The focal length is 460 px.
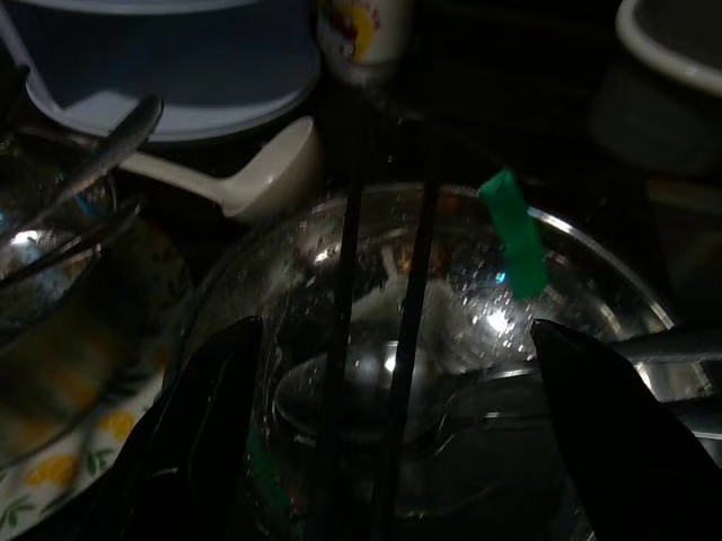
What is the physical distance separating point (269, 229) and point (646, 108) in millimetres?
302

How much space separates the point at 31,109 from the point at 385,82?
0.273 meters

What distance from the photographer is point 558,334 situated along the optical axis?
0.321ft

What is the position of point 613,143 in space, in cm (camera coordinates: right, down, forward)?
(19.7, -9.2, 35.6)

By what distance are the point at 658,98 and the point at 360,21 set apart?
0.225 m

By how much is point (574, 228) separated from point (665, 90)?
0.204 m

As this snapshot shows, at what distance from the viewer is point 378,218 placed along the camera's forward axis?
0.580 feet

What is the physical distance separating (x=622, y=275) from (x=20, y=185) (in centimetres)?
24.9

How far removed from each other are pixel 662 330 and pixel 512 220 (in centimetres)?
6.5

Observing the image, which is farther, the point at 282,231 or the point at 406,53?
the point at 406,53

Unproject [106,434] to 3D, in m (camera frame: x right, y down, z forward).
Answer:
(-0.102, 0.070, 0.182)

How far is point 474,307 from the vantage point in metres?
0.184

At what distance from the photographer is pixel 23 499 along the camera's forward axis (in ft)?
0.548

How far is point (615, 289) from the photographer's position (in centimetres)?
17.6

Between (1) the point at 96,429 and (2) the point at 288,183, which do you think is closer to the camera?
(1) the point at 96,429

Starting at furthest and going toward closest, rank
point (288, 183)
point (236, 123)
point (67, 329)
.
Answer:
point (236, 123) → point (288, 183) → point (67, 329)

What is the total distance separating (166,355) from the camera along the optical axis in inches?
8.10

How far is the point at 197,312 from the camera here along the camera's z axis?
144mm

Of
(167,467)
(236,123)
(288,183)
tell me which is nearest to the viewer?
(167,467)

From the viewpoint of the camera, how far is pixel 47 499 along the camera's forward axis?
0.167 metres

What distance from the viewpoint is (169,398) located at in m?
0.075

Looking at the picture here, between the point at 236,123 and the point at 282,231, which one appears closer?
the point at 282,231

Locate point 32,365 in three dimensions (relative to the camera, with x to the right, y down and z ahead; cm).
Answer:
(-11.6, 3.7, 16.0)
